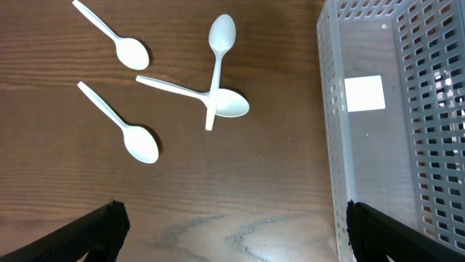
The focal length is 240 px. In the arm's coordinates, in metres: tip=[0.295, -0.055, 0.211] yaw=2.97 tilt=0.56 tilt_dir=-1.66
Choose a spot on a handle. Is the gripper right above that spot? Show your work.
Handle: pixel (96, 99)
Spot straight below the gripper: (241, 173)
Offset right in the image ≈ -0.209 m
Offset up in the image ≈ 0.103 m
Image right, in the arm's axes = (cos(yaw), sin(yaw)) = (cos(2.97), sin(2.97)) = (-0.985, 0.171)
Image up, in the arm's axes = (-sin(yaw), cos(yaw)) = (-0.171, -0.985)
Move = offset right * image right + offset up * image up = -0.209 * (-0.985, 0.171) + 0.103 * (-0.171, -0.985) = (0.188, -0.137) m
Target = tip + move = (0.295, -0.055) + (0.188, -0.137) = (0.483, -0.192) m
Distance to move = sqrt(0.188^2 + (-0.137)^2) = 0.233 m
Lined up (within 0.02 m)? 0.233 >= 0.02, so no
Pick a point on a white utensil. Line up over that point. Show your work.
White utensil: pixel (139, 141)
Spot straight below the gripper: (241, 173)
Offset right in the image ≈ -0.138 m
Offset up in the image ≈ 0.042 m
Image right, in the arm's axes = (cos(yaw), sin(yaw)) = (cos(2.97), sin(2.97)) = (-0.985, 0.171)
Image up, in the arm's axes = (-sin(yaw), cos(yaw)) = (-0.171, -0.985)
Move = offset right * image right + offset up * image up = -0.138 * (-0.985, 0.171) + 0.042 * (-0.171, -0.985) = (0.129, -0.065) m
Target = tip + move = (0.295, -0.055) + (0.129, -0.065) = (0.424, -0.120) m
Distance to move = sqrt(0.129^2 + (-0.065)^2) = 0.144 m
Lined up already (within 0.02 m)? 0.144 >= 0.02, so no
